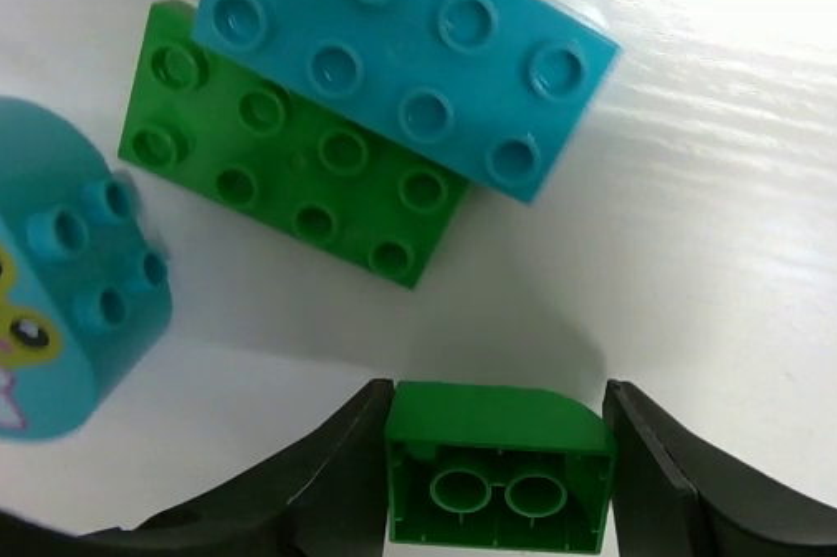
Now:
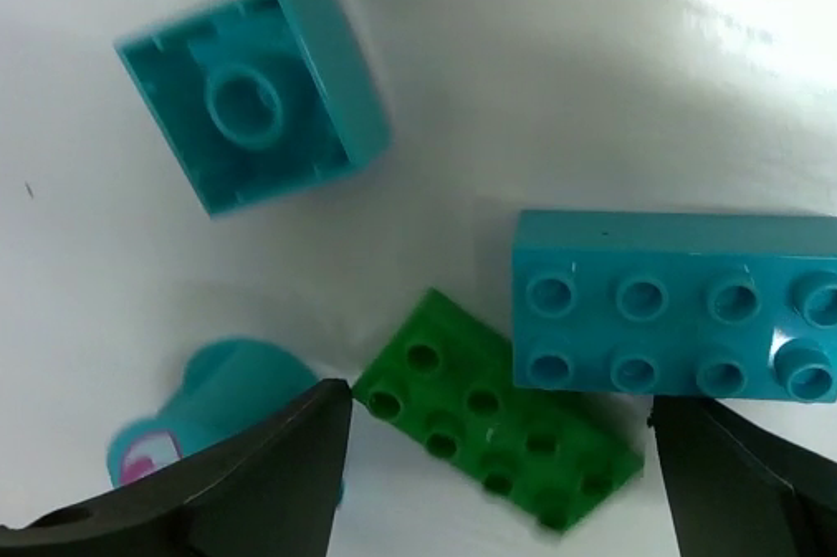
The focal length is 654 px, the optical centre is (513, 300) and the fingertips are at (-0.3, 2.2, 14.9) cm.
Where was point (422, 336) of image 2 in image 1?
[161, 38]
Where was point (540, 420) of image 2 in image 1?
[334, 120]
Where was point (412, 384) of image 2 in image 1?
[174, 110]
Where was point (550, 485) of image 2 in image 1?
[375, 211]
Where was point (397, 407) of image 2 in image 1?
[167, 149]
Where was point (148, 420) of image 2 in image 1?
out of view
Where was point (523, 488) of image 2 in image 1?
[345, 224]
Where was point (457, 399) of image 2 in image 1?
[229, 112]
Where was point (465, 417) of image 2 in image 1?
[245, 135]
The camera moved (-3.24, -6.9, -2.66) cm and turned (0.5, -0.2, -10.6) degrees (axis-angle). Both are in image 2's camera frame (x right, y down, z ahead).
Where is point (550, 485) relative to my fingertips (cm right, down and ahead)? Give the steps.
In image 1: (375, 211)
Lens distortion: small
With the camera's turn undone = (375, 211) rotated by (-0.5, 0.2, 10.6) degrees = (396, 193)
Shift in y = 193 − 485 = -292 px
Pixels from centre = 193 − 300 = -107 px
Depth = (focal length × move down − pixels from centre × move ahead) / shift = (654 × (-6.9) − (-107) × (-2.66)) / (-292) = (-4512.6 − 284.62) / (-292) = -4797.22 / (-292) = 16.4 cm
Right of the camera = (x − centre x) × depth / focal length = (550 − 513) × 16.4 / 654 = 0.9 cm
Down from the camera = (y − centre y) × depth / focal length = (485 − 300) × 16.4 / 654 = 4.6 cm
Offset = (right, down, depth) − fingertips = (0.9, 4.6, 16.4) − (-0.3, 2.2, 14.9) = (1.2, 2.4, 1.5) cm
Between the fingers? no
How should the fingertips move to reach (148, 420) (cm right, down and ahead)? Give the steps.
In image 1: out of view, so can't triangulate
Depth ≈ 13.5 cm
Right of the camera = (x − centre x) × depth / focal length = (148 − 513) × 13.5 / 654 = -7.5 cm
Down from the camera = (y − centre y) × depth / focal length = (420 − 300) × 13.5 / 654 = 2.5 cm
Offset = (right, down, depth) − fingertips = (-7.5, 2.5, 13.5) − (-0.3, 2.2, 14.9) = (-7.2, 0.3, -1.4) cm
Between the fingers? no
